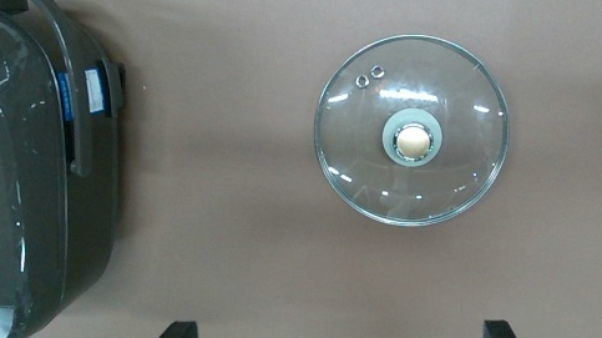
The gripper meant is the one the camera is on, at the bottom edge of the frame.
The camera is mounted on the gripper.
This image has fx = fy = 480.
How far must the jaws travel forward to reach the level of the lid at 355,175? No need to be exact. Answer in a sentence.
In the pointing direction, the distance still to close between the jaws and the lid at 355,175 is 44 centimetres.
